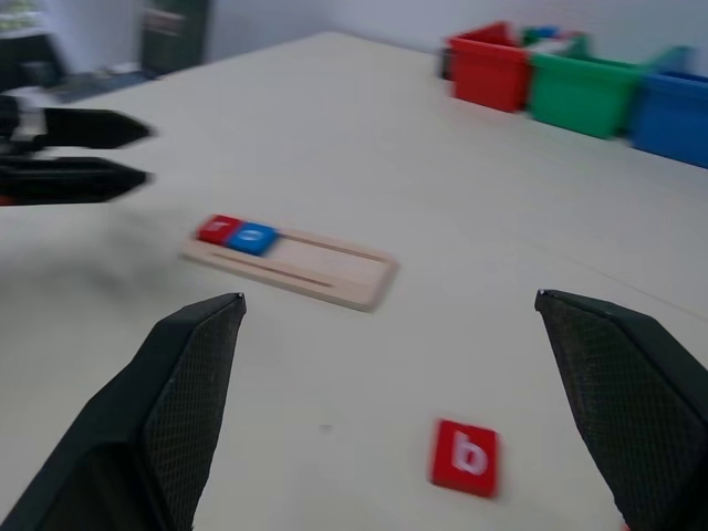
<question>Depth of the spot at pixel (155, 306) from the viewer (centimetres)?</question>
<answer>30.0 centimetres</answer>
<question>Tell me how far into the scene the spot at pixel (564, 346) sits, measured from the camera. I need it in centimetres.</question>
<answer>9.2 centimetres</answer>
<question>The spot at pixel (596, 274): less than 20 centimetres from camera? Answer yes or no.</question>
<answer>No</answer>
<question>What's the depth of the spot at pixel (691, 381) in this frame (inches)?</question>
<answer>2.5 inches</answer>
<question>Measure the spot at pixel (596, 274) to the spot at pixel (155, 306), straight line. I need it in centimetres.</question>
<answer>31.8 centimetres</answer>
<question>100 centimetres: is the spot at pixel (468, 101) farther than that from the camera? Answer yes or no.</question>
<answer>No</answer>
